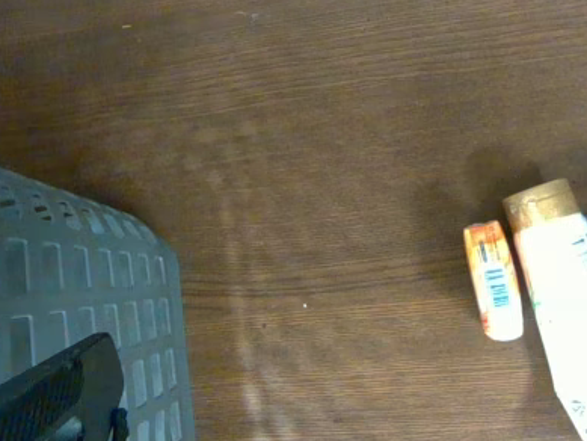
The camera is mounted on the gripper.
### Side offset from my fingertips to the grey slotted basket at (23, 268)? Roughly is fine.
Left: 0.16m

### Forward gap along the gripper's axis between gripper tips and the grey slotted basket at (23, 268)? Roughly is fine.
Approximately 0.11m

